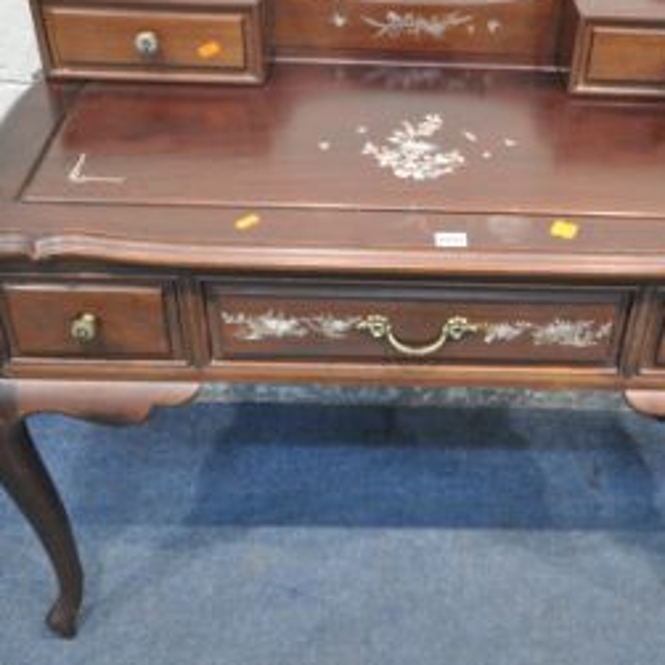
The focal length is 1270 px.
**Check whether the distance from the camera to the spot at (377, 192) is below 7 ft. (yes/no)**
Yes

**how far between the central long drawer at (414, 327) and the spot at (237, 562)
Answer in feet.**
My estimate is 2.5 ft.

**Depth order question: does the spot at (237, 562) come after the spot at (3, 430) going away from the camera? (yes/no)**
Yes

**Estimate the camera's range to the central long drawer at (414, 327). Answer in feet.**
I'd estimate 5.2 ft.

